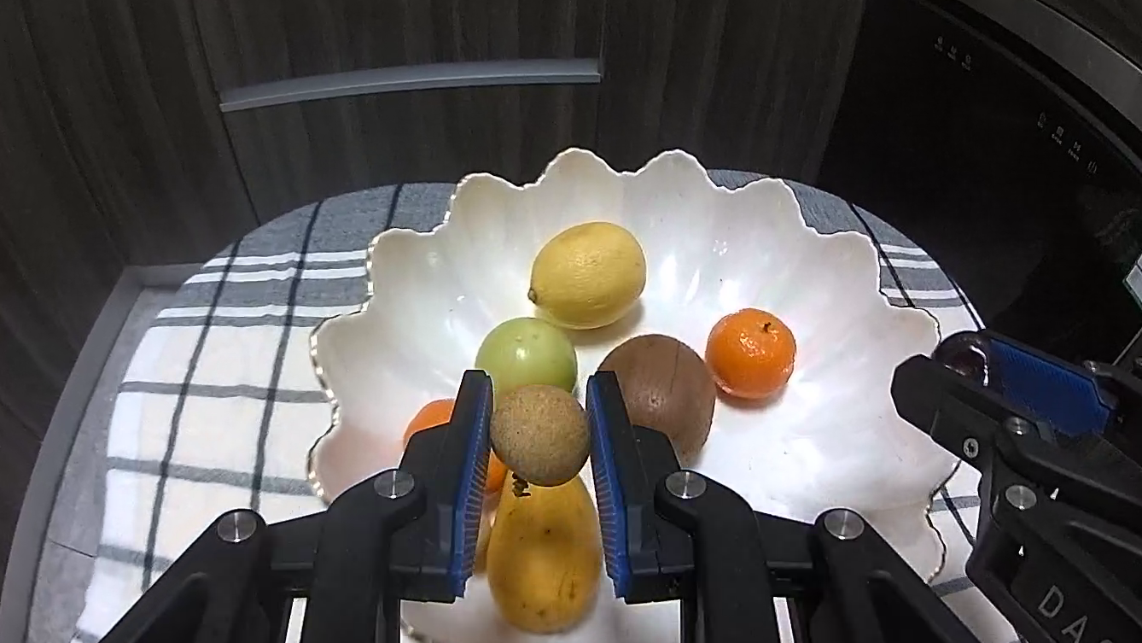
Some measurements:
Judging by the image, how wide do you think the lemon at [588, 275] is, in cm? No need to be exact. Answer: 6 cm
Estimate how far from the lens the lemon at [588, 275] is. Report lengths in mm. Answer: 252 mm
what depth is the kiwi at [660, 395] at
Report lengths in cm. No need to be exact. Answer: 20 cm
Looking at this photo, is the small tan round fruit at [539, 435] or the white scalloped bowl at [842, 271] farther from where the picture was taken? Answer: the white scalloped bowl
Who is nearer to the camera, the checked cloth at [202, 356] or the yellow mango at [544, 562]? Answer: the yellow mango
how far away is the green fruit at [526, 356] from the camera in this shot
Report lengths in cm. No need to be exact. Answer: 22 cm
